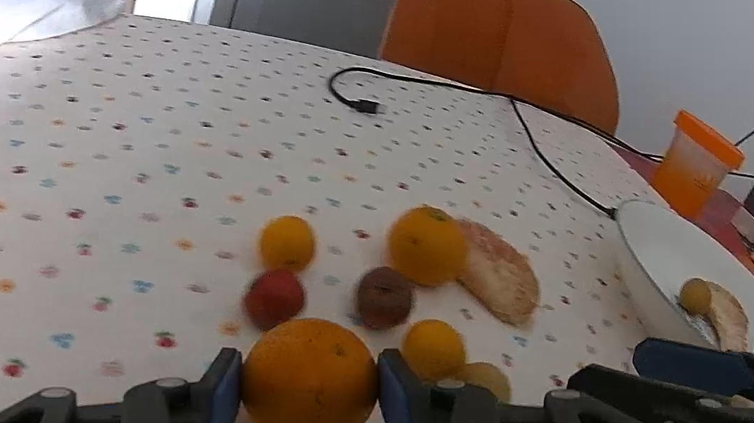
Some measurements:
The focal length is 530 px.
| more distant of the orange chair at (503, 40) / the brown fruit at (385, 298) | The orange chair. |
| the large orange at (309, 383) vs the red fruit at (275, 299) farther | The red fruit. |
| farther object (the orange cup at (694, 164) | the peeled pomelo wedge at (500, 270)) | The orange cup. |
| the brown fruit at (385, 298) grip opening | 25 mm. |
